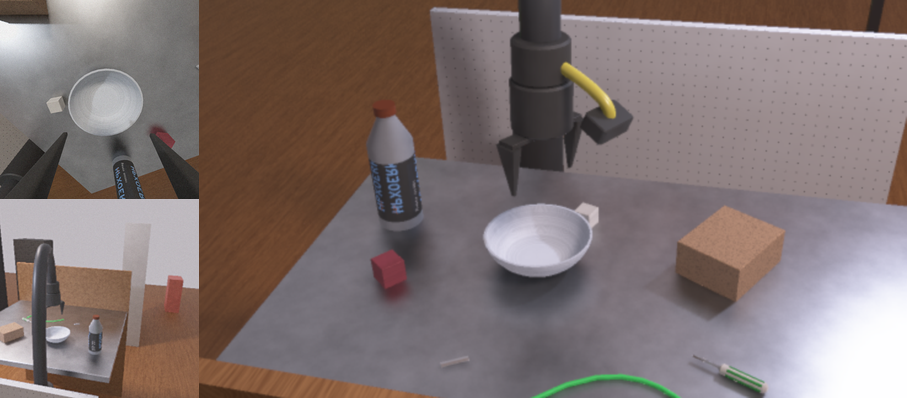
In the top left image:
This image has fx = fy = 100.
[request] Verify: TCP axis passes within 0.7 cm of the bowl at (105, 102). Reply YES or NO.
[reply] NO.
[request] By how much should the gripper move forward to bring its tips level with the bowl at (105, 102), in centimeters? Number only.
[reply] 12.2
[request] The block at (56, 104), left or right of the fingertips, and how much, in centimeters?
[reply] left by 10.1
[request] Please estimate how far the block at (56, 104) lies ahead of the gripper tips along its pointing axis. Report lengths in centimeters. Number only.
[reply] 9.6
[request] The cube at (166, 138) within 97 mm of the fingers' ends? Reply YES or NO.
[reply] NO.
